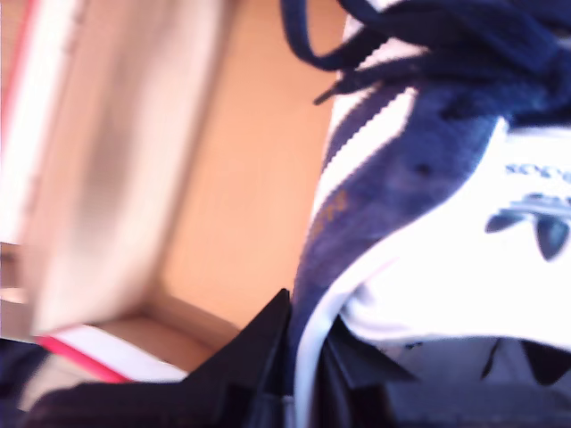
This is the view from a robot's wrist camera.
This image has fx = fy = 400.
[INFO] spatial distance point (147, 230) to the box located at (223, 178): 0.084 m
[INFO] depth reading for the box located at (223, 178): 0.380 m
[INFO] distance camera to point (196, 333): 0.377 m
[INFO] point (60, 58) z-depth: 0.428 m
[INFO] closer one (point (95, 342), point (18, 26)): Point (95, 342)
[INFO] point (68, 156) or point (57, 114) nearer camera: Point (68, 156)
